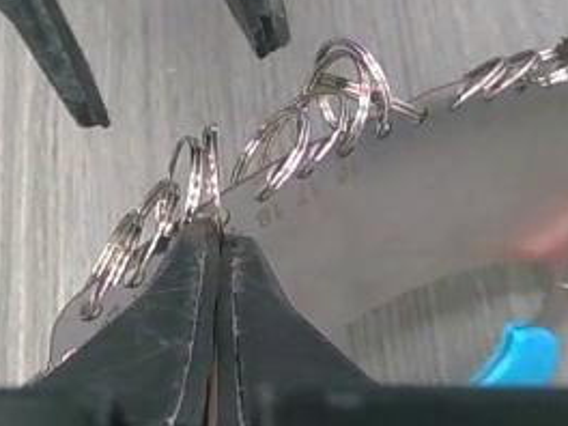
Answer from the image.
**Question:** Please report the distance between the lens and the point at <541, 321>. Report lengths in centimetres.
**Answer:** The estimated depth of the point at <541, 321> from the camera is 25.7 cm.

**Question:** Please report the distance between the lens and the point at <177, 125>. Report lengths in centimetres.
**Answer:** The estimated depth of the point at <177, 125> from the camera is 28.7 cm.

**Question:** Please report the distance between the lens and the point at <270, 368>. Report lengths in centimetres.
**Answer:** The estimated depth of the point at <270, 368> from the camera is 8.7 cm.

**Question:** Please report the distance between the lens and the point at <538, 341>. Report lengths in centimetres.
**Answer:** The estimated depth of the point at <538, 341> from the camera is 22.7 cm.

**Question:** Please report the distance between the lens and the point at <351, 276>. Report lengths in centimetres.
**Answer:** The estimated depth of the point at <351, 276> from the camera is 17.7 cm.

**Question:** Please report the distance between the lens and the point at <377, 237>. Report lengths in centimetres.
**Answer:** The estimated depth of the point at <377, 237> from the camera is 17.7 cm.

